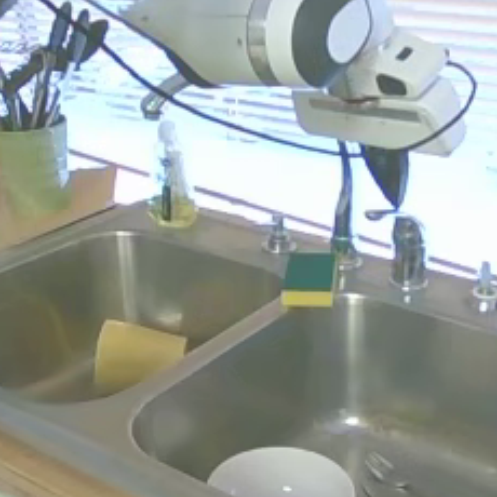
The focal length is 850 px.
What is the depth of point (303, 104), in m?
0.928
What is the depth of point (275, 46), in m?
0.712
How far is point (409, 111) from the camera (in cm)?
83.8
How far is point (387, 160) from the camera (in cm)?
91.8
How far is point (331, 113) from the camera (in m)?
0.909
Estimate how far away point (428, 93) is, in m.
0.812
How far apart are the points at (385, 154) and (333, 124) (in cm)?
6.5
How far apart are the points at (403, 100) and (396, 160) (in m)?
0.103
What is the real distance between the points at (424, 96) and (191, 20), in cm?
22.9
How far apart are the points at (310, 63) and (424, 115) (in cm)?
15.3
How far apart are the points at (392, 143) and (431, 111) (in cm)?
8.2
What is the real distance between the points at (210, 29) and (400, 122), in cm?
21.7
